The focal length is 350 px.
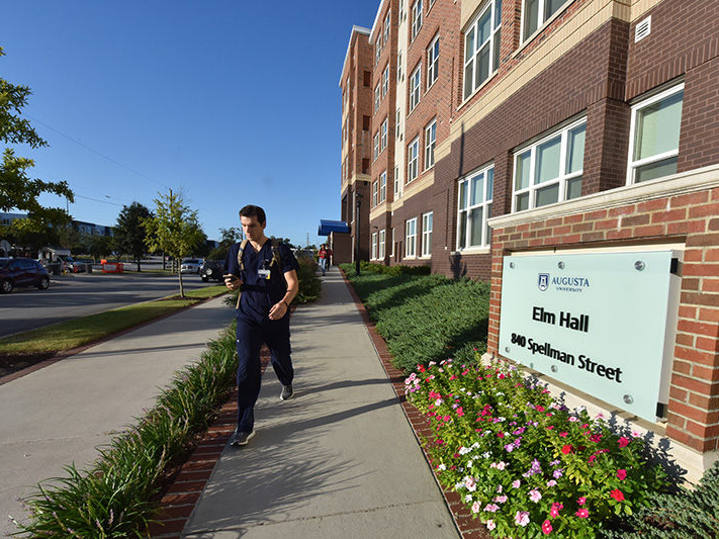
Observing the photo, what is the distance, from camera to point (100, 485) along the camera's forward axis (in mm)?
2030

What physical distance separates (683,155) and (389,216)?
16435mm

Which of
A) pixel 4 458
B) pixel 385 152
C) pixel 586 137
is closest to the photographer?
pixel 4 458

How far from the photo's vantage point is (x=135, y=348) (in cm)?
597

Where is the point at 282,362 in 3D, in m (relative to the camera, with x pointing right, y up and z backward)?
(-0.77, -0.94, -3.54)

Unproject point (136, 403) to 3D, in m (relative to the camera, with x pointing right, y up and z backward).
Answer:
(-2.36, -1.42, -3.75)

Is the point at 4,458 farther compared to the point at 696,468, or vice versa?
the point at 4,458

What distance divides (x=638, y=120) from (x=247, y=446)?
6.32m

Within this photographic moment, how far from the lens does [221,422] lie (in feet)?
10.6

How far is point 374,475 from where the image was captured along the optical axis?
2.41m

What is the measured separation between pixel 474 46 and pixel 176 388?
9663mm

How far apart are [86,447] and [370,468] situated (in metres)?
2.34

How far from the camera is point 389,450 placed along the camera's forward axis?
2721 mm

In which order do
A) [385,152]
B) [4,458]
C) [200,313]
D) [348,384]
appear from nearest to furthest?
[4,458]
[348,384]
[200,313]
[385,152]

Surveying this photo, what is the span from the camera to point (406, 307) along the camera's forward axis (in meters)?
6.97

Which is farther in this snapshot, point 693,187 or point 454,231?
point 454,231

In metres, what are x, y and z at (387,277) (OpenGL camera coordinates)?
(1.09, -0.31, -13.26)

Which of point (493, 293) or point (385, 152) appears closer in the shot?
point (493, 293)

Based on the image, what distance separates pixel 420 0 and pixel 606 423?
16.7m

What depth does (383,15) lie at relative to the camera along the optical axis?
2147cm

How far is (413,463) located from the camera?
2549 millimetres

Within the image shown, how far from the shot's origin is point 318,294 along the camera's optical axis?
1093 cm

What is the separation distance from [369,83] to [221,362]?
31.3m
